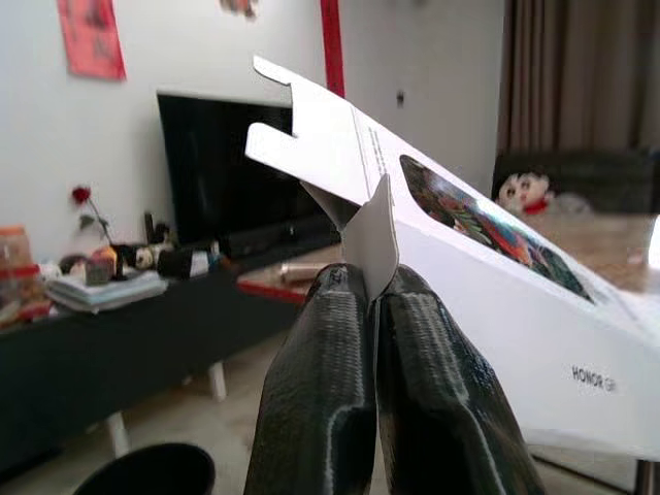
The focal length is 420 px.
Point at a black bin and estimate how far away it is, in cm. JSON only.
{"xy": [145, 473], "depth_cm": 89.7}
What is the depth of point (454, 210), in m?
0.161
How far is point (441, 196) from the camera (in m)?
0.165
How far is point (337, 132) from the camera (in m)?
0.140
